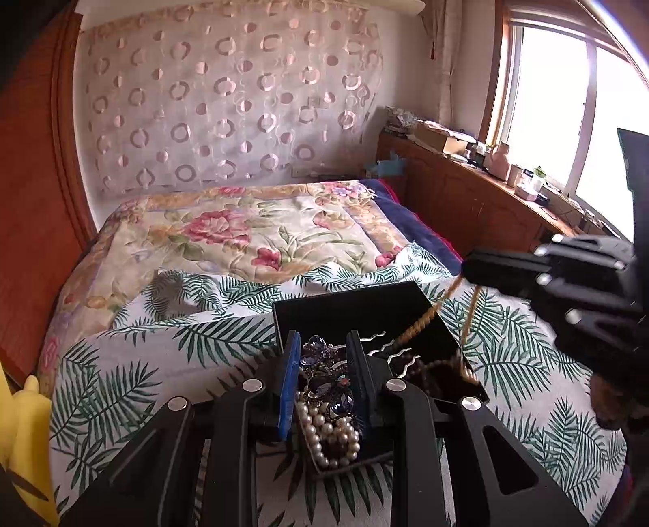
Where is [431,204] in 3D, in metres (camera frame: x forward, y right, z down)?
(1.562, 0.740, -0.495)

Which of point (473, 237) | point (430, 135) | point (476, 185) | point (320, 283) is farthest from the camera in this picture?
point (430, 135)

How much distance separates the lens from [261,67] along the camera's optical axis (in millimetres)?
1231

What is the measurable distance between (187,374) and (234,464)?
17.5 cm

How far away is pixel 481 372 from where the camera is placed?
0.684ft

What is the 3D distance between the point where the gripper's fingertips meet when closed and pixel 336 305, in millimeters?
71

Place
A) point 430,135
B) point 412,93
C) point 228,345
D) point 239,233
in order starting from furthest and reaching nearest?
point 412,93, point 430,135, point 239,233, point 228,345

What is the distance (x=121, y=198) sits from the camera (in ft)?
4.593

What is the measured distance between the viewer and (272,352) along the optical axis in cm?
21.5

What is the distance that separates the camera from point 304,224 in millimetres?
959

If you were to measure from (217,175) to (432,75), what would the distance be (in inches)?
77.14

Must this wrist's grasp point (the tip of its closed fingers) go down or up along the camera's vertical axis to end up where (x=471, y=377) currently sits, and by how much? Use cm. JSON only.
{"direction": "down", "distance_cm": 3.8}

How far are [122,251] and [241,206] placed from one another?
55.7cm

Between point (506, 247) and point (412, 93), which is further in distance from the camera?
point (412, 93)

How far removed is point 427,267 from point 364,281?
0.288 meters

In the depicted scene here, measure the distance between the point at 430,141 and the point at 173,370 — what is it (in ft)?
5.993

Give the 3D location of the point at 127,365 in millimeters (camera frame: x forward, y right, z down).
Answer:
(174, -191, 87)

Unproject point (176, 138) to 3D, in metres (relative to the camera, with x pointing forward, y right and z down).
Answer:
(1.347, -1.054, -0.978)

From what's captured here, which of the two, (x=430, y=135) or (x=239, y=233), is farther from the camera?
(x=430, y=135)

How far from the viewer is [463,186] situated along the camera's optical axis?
127.1 centimetres

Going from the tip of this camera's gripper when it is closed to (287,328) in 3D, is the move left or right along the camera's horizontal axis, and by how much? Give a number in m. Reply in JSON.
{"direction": "left", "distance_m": 0.028}

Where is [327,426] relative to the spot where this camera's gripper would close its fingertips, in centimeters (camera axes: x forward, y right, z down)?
(0.3, 0.2, 5.8)

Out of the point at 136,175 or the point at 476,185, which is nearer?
the point at 476,185

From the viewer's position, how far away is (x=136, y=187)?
1418mm

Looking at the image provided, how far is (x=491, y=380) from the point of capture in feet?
0.660

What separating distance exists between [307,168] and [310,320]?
75.77 inches

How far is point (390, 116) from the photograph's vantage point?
173.8 cm
